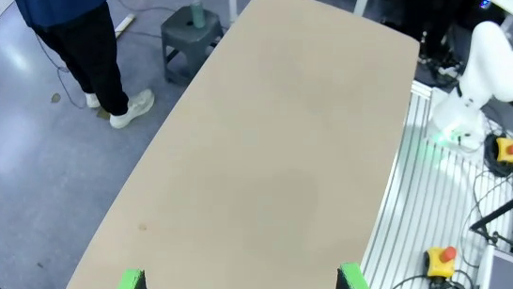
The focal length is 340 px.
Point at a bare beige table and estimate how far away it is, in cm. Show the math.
Position in the image: (271, 156)
Endpoints: (155, 136), (368, 242)
Size in pixels = sqrt((368 - 155)^2 + (242 - 136)^2) = 238 px
Physical size ≈ 59.7 cm
Distance = focal length * physical size / size in pixels = 340 * 59.7 / 238 = 85.3 cm
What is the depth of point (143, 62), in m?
2.121
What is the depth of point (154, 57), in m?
2.132
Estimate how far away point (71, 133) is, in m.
1.928
